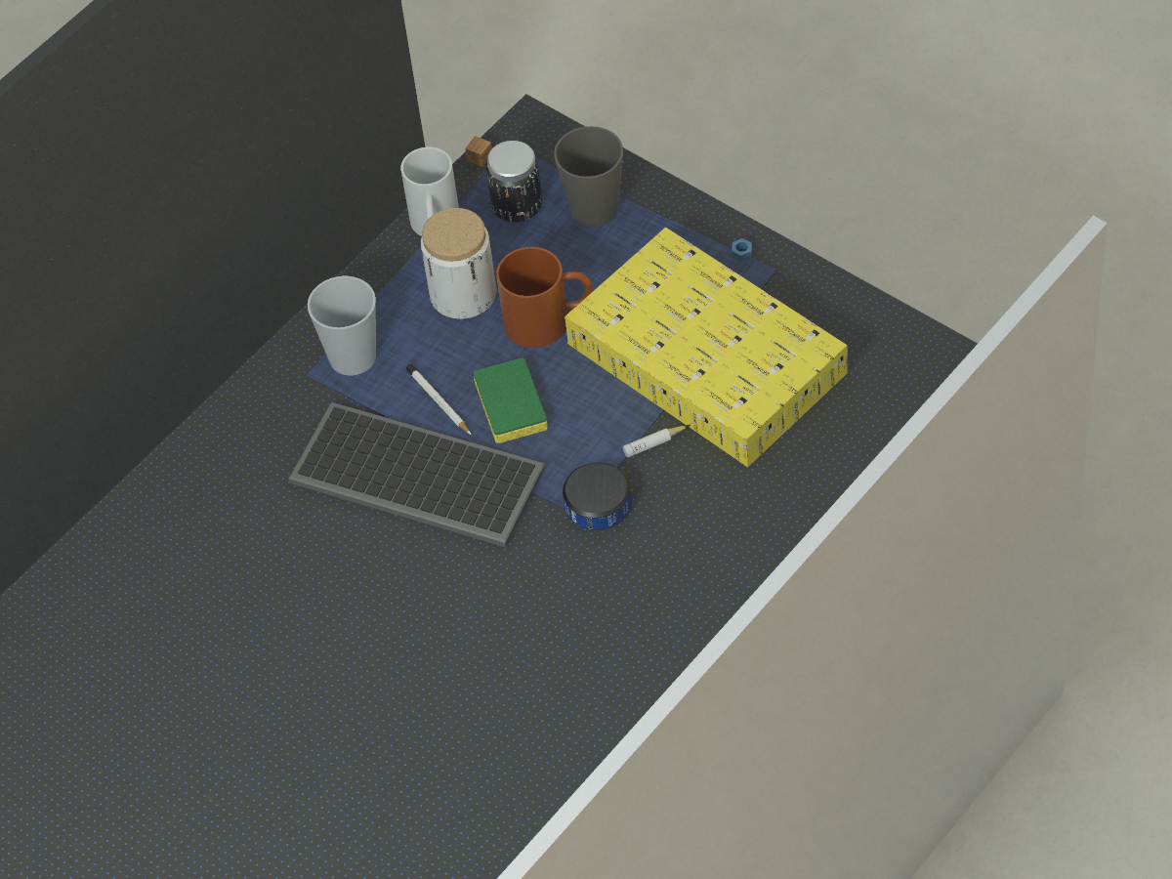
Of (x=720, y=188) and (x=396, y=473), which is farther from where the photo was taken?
(x=720, y=188)

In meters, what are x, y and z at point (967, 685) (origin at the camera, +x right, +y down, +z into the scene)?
(0.507, 0.326, 4.234)

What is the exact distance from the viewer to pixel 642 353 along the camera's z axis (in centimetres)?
407.6

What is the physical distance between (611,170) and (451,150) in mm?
1185

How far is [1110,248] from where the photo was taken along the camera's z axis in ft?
16.781

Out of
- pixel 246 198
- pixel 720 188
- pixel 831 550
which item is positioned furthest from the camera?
pixel 720 188

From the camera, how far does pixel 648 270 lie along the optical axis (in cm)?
415.7

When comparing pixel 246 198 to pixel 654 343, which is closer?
pixel 654 343

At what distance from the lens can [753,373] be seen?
13.266 ft

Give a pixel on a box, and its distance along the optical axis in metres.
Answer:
[707, 346], 4.075 metres

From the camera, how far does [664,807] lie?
139.76 inches

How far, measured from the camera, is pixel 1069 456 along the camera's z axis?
4.110m

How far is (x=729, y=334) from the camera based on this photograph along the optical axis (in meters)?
4.084

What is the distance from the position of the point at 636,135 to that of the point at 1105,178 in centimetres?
77.9

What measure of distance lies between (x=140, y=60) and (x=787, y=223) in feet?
4.690

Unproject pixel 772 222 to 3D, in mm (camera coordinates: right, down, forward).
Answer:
(304, -355, 5198)

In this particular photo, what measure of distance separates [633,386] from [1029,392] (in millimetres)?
539

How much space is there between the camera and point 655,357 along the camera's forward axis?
4069 mm

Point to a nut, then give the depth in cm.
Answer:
(741,245), 424.0 cm
